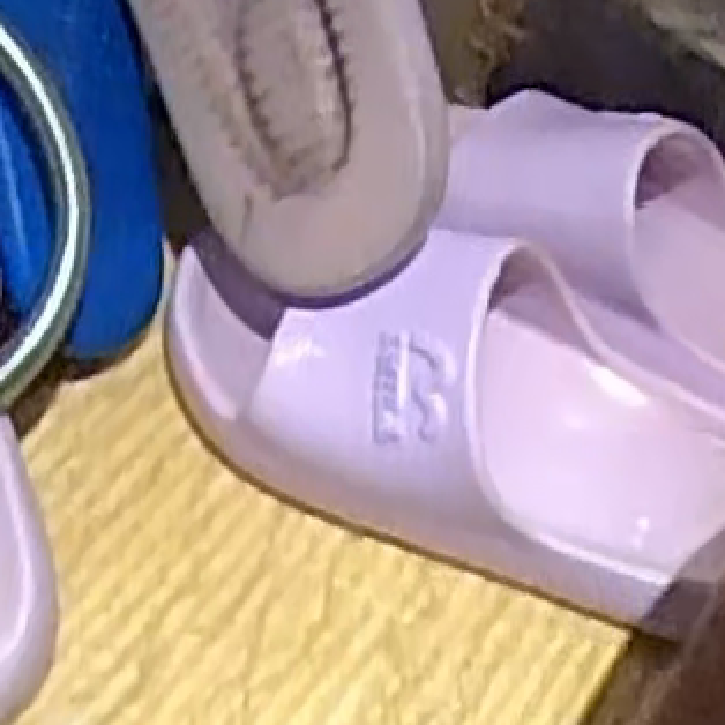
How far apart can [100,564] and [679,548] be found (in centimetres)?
18.7

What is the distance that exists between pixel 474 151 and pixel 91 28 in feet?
0.49

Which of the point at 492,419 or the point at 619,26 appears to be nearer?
the point at 492,419

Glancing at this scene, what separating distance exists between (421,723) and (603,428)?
0.11 meters

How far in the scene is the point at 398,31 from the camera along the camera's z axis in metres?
0.52

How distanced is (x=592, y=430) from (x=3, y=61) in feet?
0.74

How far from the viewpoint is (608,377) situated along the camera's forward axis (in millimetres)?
567

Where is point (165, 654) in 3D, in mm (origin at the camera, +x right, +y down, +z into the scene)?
(-63, 92, 527)

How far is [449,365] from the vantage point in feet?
1.70

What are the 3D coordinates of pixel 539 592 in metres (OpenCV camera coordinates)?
(0.058, 0.075, 0.551)

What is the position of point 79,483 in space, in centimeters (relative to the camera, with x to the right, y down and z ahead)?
(-9.5, 4.1, 55.4)

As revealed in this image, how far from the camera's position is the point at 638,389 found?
22.19 inches

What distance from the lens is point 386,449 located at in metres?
0.53

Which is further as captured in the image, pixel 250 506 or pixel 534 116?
pixel 534 116

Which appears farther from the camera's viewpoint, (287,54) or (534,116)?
(534,116)

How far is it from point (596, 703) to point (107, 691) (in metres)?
0.15

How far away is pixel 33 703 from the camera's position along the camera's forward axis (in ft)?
1.64

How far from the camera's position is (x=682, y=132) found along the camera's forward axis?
0.61m

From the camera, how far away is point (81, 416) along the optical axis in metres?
0.57

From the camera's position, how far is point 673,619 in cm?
54.5

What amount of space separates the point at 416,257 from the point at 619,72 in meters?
0.12
